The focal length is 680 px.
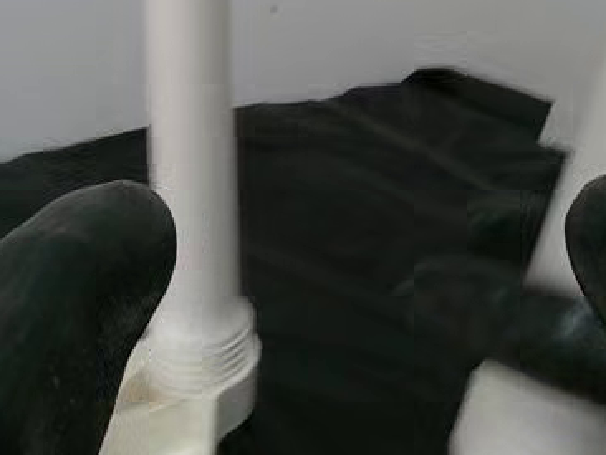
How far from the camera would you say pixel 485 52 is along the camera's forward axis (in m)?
0.829

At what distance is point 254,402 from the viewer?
0.359 meters

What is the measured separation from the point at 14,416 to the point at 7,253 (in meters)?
0.020

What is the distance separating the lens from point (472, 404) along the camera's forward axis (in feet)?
0.682

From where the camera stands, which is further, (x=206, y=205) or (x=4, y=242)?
(x=206, y=205)

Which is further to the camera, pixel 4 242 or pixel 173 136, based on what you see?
pixel 173 136

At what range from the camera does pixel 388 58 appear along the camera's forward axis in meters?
0.784

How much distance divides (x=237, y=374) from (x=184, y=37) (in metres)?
0.165

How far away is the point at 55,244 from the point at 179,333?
261 millimetres

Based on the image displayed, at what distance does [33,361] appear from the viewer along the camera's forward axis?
0.063 meters

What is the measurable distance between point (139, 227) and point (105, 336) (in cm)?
1.8

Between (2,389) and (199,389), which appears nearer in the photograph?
(2,389)

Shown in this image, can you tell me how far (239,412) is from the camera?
34.2 cm

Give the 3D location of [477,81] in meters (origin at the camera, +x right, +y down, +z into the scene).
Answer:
(0.216, -0.181, 0.808)

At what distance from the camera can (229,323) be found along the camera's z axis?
1.100 feet

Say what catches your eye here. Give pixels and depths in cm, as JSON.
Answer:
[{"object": "upright white leg", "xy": [187, 63], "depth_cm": 27.5}]

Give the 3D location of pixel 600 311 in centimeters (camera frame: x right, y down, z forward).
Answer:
(4.2, 1.2, 9.4)

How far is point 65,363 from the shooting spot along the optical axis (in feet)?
0.217
